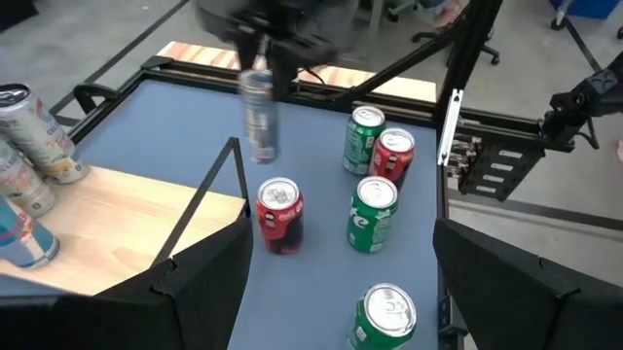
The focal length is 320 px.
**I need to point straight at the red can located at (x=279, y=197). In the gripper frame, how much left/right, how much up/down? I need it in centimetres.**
5.6 centimetres to the left and 11.3 centimetres down.

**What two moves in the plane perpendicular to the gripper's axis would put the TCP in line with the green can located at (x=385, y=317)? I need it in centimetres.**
6.5 centimetres to the right and 19.3 centimetres down.

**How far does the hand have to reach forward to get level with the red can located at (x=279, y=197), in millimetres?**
289 millimetres.

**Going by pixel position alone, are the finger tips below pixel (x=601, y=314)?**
No.

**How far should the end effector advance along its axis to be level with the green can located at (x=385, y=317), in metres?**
0.162 metres.

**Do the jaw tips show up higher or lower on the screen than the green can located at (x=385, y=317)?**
Higher.

